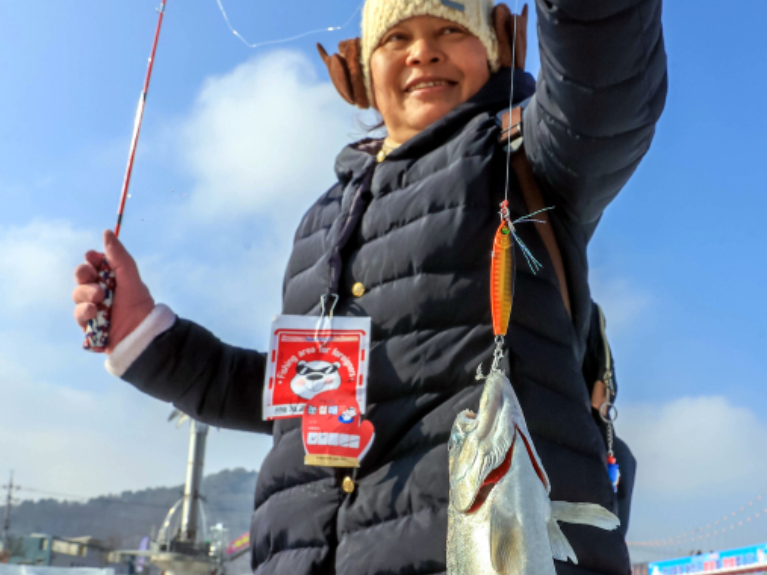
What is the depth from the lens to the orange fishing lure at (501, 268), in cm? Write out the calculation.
Opposite edges: (502, 201), (502, 336)
Actual size parallel to the image plane ≈ 14.9 cm
Size in pixels = 336 − 201 = 135 px
Focal length ≈ 830 px
Distance = focal length × actual size / size in pixels = 830 × 14.9 / 135 = 91.6 cm
